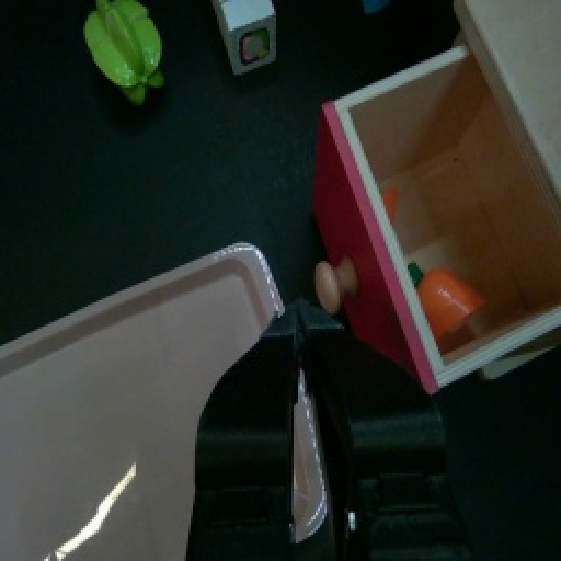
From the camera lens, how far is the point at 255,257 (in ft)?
0.75

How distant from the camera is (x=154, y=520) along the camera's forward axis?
201 millimetres

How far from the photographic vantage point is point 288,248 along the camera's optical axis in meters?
0.24

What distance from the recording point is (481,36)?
0.513 ft

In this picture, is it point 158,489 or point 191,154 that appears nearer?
point 158,489

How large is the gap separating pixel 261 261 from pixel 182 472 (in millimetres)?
109

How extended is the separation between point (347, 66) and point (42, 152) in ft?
0.78

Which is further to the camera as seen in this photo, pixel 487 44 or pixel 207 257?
pixel 207 257

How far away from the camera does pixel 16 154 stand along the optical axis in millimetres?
250

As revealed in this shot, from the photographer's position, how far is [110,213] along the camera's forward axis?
24.0cm

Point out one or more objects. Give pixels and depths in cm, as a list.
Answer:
- tabletop (132, 198): 24.3 cm
- pink tray (110, 417): 21.2 cm
- round wooden knob (331, 281): 19.1 cm
- drawer (371, 231): 15.0 cm

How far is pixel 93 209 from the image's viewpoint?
0.24 m

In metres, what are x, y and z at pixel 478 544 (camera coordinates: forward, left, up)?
(0.203, -0.118, -0.119)

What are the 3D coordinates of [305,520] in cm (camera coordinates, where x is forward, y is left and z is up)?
(20.3, -1.4, -10.7)

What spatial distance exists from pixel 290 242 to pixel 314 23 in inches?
5.92

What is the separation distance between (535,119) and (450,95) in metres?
0.05

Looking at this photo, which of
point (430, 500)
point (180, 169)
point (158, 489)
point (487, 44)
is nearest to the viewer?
point (430, 500)

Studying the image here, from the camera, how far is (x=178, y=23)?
282 mm
